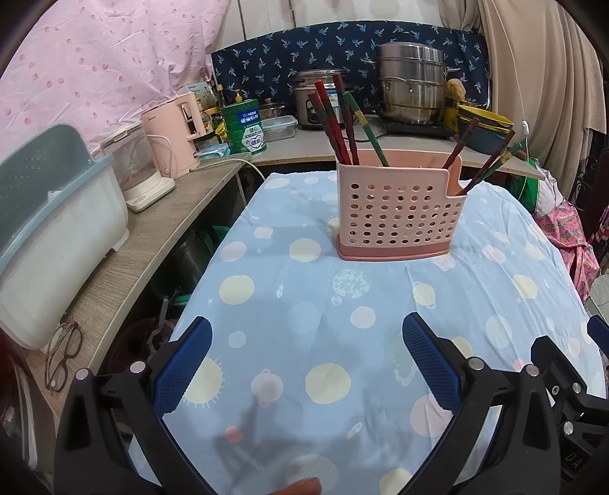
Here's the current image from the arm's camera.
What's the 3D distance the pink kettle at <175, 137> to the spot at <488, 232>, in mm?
803

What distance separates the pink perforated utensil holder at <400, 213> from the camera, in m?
0.278

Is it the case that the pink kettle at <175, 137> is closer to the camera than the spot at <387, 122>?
Yep

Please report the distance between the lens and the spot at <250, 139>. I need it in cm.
68.2

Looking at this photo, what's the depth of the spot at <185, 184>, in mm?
560

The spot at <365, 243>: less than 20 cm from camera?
Nope

